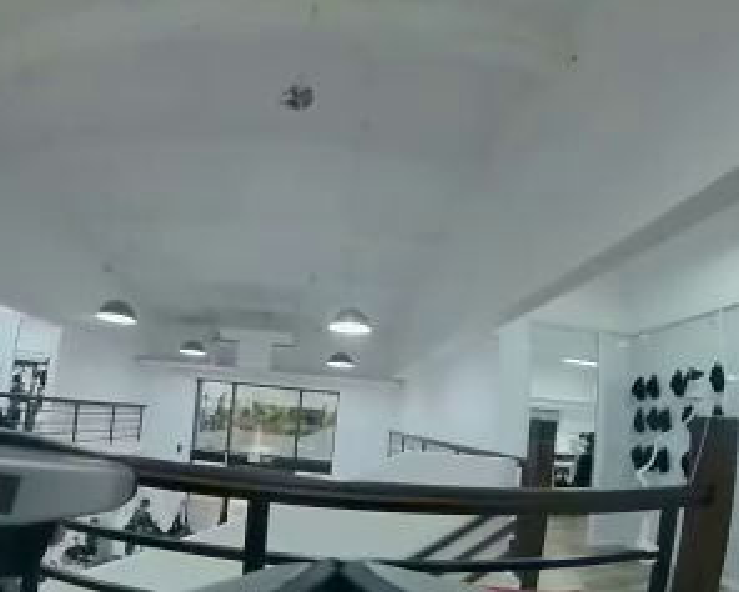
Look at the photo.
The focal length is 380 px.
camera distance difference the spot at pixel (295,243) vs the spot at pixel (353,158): 1.08 meters
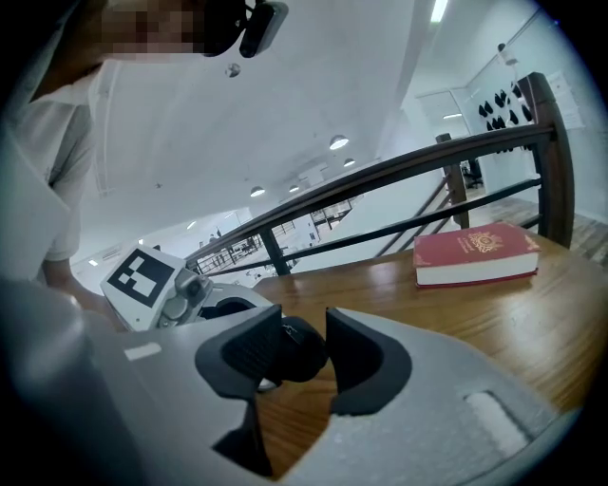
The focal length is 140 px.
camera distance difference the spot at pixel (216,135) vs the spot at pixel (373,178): 2.05 meters
